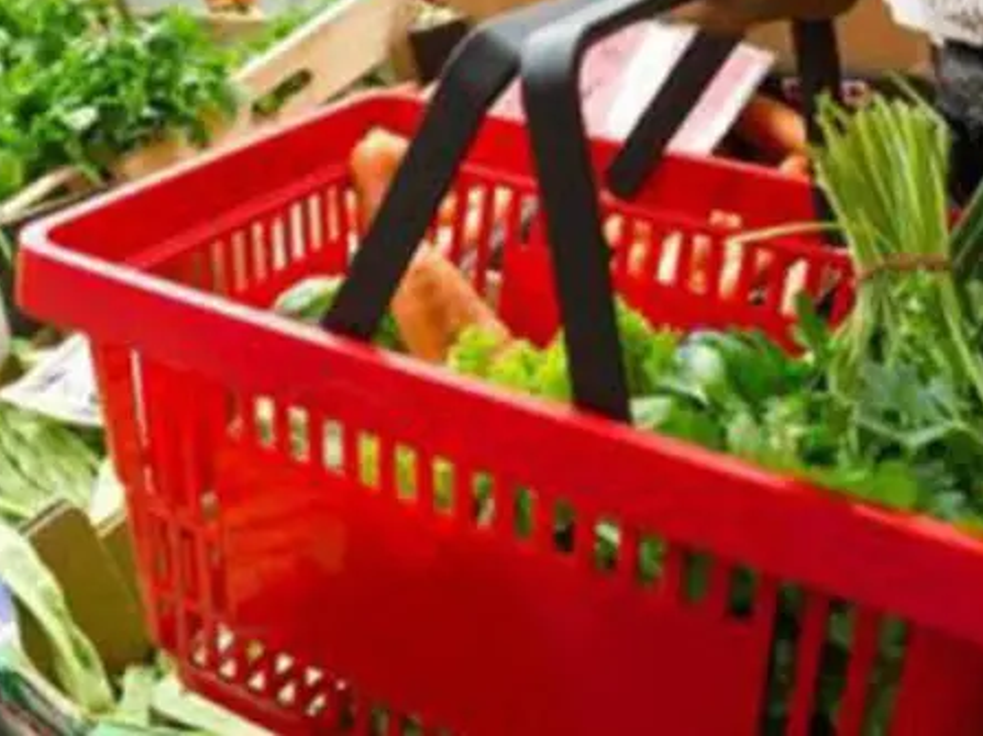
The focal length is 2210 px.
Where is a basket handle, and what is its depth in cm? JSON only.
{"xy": [553, 148], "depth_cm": 103.6}
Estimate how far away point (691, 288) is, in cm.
135.1
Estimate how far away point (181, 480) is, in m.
1.190
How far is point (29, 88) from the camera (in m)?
2.150
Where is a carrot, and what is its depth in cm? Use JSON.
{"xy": [427, 271], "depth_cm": 129.5}
